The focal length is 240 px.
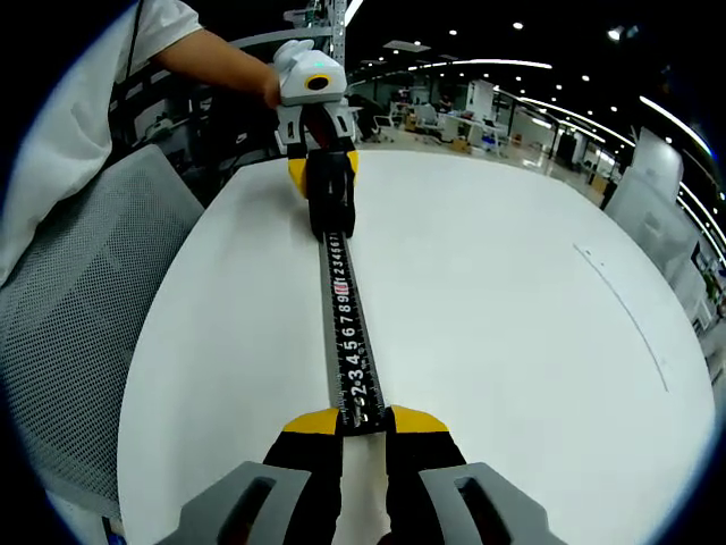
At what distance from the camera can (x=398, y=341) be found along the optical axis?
0.503 feet

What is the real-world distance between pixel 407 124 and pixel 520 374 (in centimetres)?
523.6

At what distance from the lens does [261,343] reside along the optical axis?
14.8cm

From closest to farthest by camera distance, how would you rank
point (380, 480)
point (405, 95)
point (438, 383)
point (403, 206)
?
point (380, 480) < point (438, 383) < point (403, 206) < point (405, 95)

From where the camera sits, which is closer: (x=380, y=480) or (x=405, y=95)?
(x=380, y=480)

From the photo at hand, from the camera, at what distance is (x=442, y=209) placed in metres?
0.307

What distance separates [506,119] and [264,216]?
19.525 ft

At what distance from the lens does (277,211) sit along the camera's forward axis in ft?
0.977

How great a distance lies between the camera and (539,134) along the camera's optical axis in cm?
348.4

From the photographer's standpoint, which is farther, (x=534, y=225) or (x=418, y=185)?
(x=418, y=185)

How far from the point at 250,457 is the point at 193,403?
53 mm

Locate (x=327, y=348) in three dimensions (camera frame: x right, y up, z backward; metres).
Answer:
(-0.025, -0.038, -0.149)

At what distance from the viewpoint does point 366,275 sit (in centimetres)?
20.2

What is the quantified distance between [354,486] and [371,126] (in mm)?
4707

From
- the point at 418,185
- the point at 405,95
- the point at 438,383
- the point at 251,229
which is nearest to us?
the point at 438,383

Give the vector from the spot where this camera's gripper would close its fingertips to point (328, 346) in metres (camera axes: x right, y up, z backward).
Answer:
(-0.028, 0.024, -0.024)

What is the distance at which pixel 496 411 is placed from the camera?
116mm

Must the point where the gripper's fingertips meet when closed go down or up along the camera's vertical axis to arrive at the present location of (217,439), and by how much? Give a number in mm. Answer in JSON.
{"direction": "down", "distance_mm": 27}

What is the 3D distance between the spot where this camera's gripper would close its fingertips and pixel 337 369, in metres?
0.027

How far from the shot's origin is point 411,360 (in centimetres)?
14.2

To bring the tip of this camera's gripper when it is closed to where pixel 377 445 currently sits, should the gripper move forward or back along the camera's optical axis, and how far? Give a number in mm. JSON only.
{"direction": "back", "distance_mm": 21}

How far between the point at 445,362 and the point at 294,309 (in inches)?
4.43

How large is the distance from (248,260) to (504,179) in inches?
21.58

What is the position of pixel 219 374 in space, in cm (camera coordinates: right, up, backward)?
(-9.6, -5.6, -12.9)

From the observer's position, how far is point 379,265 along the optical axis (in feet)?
0.703

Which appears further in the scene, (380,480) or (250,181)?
(250,181)

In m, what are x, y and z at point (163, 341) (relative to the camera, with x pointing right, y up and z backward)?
(-0.164, -0.043, -0.140)
